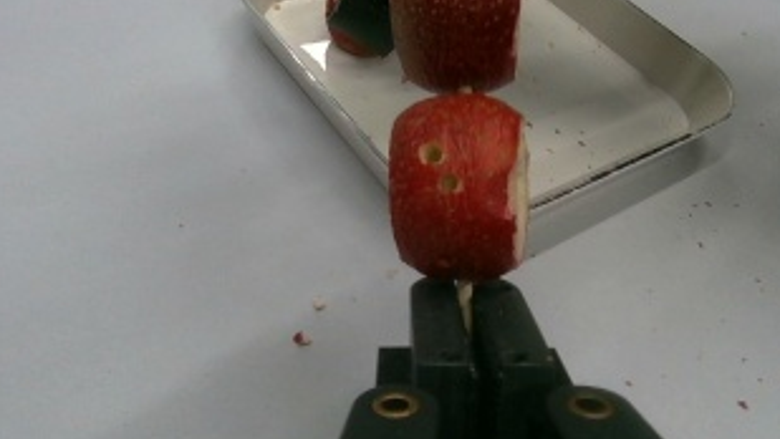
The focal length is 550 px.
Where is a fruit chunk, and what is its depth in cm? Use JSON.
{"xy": [458, 142], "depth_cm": 8.0}
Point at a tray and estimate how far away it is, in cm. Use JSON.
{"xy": [617, 92], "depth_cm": 21.9}
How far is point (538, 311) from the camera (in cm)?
15.4
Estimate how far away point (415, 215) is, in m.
0.084
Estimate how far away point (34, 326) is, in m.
0.128
